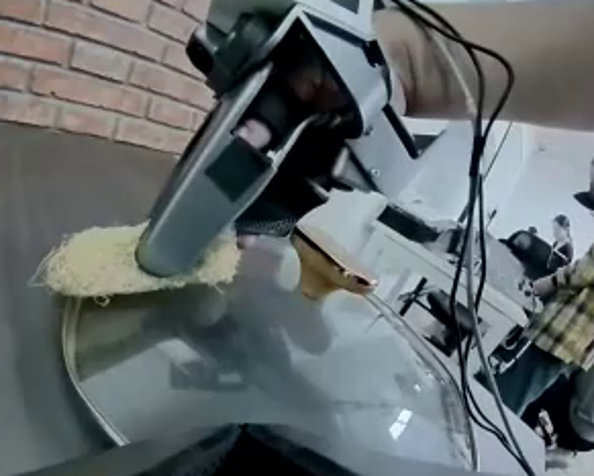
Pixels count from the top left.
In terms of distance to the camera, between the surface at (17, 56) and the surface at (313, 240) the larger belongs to the surface at (17, 56).
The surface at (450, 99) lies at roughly 174 millimeters from the camera.
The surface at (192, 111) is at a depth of 667 millimeters.
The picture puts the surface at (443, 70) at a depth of 166 millimeters.
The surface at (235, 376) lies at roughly 153 millimeters from the camera.
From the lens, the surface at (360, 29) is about 117 millimeters away.
